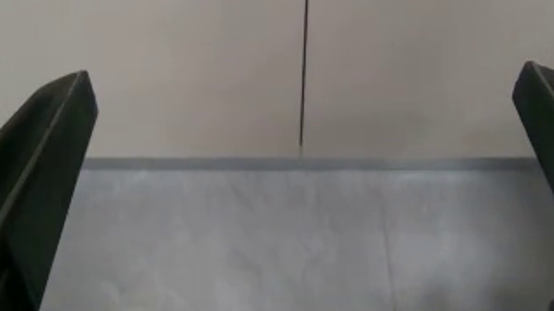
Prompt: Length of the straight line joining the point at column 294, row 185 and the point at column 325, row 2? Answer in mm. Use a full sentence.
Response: The vector from the point at column 294, row 185 to the point at column 325, row 2 has a length of 357 millimetres.

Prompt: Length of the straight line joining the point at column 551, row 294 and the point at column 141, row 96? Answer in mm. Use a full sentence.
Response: The vector from the point at column 551, row 294 to the point at column 141, row 96 has a length of 572 millimetres.

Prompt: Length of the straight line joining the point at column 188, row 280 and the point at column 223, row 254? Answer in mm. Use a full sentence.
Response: The vector from the point at column 188, row 280 to the point at column 223, row 254 has a length of 56 millimetres.

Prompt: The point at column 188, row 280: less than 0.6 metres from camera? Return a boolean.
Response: False

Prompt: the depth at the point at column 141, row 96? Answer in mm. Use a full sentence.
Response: The point at column 141, row 96 lies at roughly 617 millimetres from the camera.

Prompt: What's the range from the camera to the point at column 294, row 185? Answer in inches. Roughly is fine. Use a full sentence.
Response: The point at column 294, row 185 appears at a camera distance of 32 inches.

